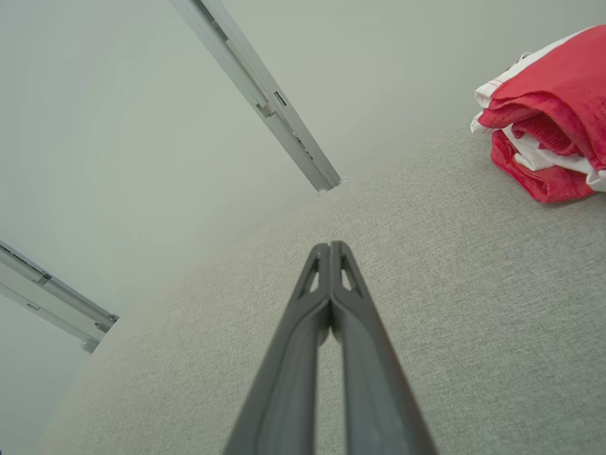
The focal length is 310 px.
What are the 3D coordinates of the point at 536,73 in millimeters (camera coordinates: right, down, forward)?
(177, -116, 219)

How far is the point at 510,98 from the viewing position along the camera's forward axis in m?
0.22

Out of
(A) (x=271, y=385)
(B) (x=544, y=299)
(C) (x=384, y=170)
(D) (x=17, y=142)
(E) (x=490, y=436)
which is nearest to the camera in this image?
(A) (x=271, y=385)

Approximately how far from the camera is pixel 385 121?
69.9 centimetres

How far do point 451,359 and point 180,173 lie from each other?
80.4cm

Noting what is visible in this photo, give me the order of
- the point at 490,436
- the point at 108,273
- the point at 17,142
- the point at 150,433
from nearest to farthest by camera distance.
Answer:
the point at 490,436 < the point at 150,433 < the point at 17,142 < the point at 108,273

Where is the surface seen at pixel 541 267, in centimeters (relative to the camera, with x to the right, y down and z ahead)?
(16.3, 2.8, 20.1)

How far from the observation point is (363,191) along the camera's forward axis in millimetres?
419

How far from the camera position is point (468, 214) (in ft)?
0.89

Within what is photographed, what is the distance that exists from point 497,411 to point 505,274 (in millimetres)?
92

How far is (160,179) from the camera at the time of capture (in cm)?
85.7

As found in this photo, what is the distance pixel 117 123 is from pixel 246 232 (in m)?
0.43

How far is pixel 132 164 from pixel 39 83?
26.4 centimetres

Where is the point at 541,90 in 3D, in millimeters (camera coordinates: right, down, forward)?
(163, -94, 198)

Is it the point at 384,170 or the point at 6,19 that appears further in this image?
the point at 6,19

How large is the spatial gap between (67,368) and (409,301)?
1272 millimetres

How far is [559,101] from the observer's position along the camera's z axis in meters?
0.19

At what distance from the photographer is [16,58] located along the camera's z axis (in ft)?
2.29

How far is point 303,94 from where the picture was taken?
68.4 cm

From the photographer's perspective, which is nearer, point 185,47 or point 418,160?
point 418,160

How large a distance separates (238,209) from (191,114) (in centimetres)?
27.6

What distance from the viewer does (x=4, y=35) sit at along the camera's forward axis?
0.67m

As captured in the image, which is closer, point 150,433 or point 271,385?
point 271,385
